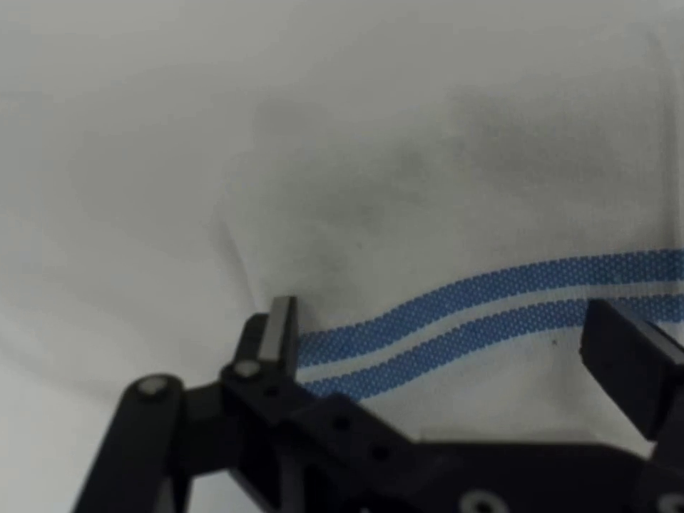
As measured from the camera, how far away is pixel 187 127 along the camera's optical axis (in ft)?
0.53

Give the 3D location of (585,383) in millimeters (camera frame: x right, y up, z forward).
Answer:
(89, -46, 191)

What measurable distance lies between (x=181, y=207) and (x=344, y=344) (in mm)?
71

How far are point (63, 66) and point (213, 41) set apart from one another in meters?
0.04

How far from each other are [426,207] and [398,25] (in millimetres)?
57

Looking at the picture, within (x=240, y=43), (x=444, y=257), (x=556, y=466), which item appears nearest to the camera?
(x=556, y=466)

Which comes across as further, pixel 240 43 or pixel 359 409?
pixel 240 43

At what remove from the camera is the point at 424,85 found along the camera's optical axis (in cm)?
16.4

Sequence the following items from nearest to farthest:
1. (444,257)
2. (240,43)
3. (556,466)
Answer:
(556,466) → (240,43) → (444,257)

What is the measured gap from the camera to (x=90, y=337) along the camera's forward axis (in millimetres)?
179

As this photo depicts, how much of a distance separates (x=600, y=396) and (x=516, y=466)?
121 mm

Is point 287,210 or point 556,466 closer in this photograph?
point 556,466

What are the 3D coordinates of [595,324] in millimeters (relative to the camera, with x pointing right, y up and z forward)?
(77, -21, 159)

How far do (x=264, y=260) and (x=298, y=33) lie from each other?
0.07 m

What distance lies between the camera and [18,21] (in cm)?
14.9

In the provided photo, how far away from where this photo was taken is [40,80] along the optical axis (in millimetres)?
154

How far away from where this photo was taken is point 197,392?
0.371ft

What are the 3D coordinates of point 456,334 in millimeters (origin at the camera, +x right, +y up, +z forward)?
(40, -28, 184)

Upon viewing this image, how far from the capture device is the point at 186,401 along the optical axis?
0.11 meters

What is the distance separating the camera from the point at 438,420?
7.66 inches

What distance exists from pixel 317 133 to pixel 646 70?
0.340ft

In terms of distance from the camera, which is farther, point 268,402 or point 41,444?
point 41,444

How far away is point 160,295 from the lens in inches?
6.96
